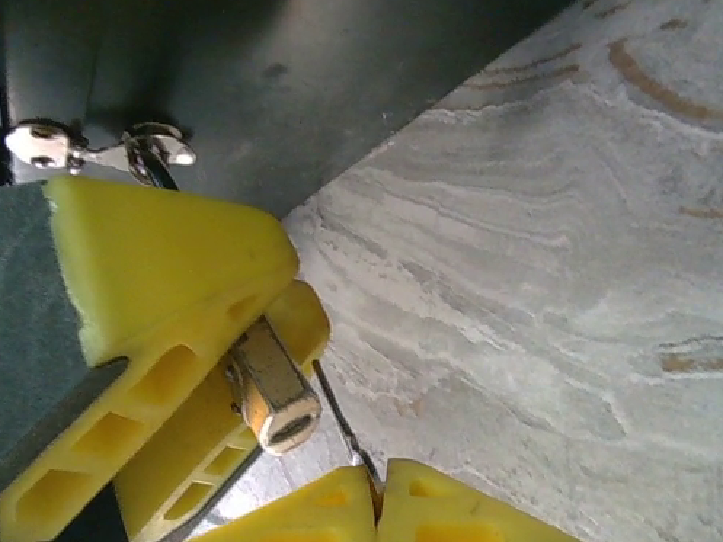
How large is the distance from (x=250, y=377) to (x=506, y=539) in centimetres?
4.0

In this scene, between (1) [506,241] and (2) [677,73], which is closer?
(2) [677,73]

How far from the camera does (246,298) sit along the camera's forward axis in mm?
82

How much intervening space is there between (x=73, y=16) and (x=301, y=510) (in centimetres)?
7.7

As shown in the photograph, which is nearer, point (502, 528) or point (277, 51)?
point (502, 528)

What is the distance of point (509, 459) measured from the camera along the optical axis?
0.359 ft

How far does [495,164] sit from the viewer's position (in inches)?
4.45

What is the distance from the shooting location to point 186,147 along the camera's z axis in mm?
127

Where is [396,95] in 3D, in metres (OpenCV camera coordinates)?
(0.008, -0.038, 0.123)

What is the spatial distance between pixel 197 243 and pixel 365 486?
4.3 centimetres

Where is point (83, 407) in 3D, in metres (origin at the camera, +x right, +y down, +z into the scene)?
(-0.032, 0.016, 0.066)

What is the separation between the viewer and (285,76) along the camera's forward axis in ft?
0.35

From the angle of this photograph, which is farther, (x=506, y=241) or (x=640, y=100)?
(x=506, y=241)

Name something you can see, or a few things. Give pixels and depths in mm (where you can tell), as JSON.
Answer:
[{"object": "key", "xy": [348, 433]}, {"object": "clasp", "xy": [42, 146], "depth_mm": 113}, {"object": "table", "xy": [601, 223], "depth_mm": 92}]

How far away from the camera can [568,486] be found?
9.7 cm

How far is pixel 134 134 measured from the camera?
0.12m

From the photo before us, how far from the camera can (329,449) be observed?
0.577 feet
